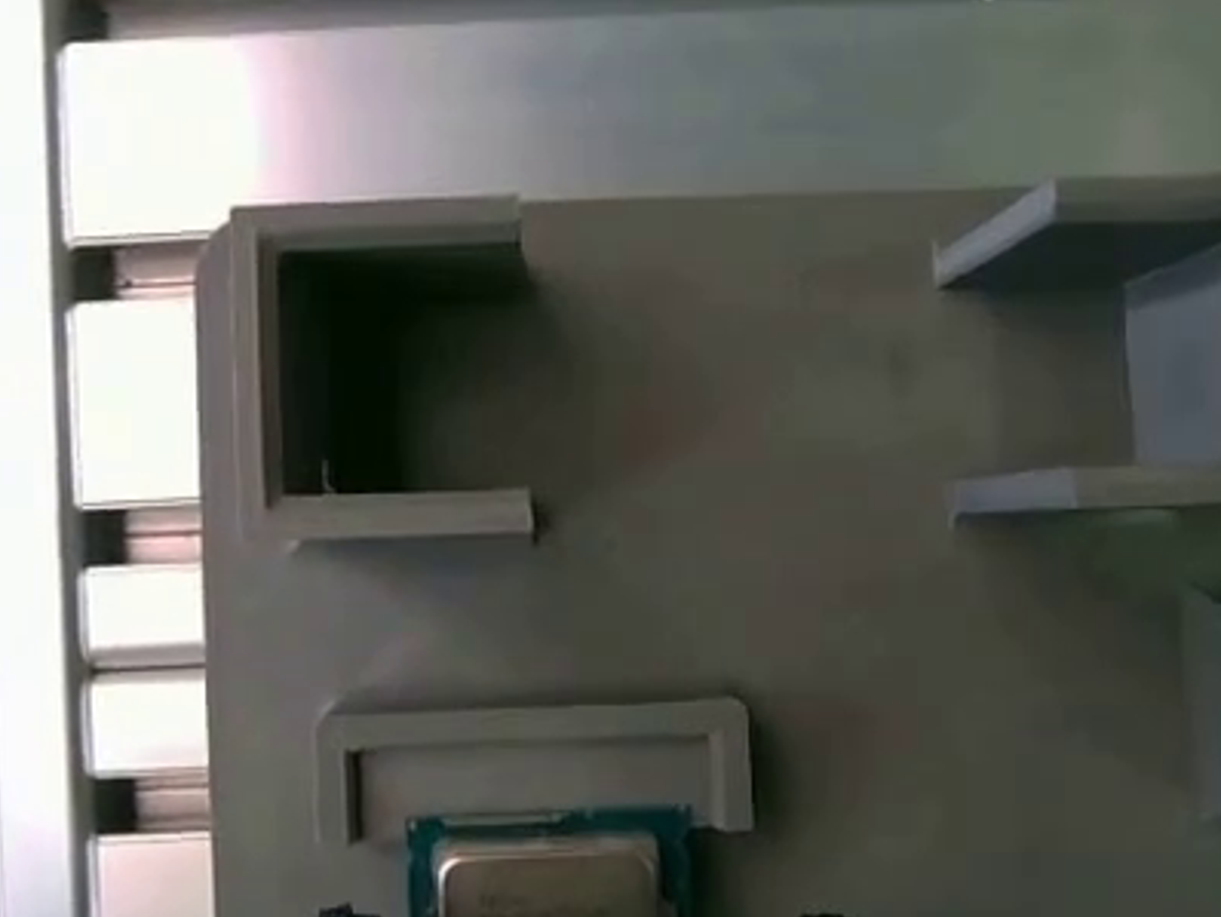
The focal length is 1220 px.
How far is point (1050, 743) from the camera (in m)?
0.174
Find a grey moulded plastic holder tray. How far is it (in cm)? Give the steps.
Location: (1216, 268)
Opposite edges: (1135, 181), (1150, 503)
Size in pixels = sqrt((1150 - 1135)^2 + (503 - 181)^2) = 322 px
Actual size ≈ 3.7 cm
Distance = focal length * actual size / size in pixels = 1220 * 3.7 / 322 = 14.0 cm
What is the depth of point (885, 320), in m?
0.176
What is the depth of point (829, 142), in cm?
18.2
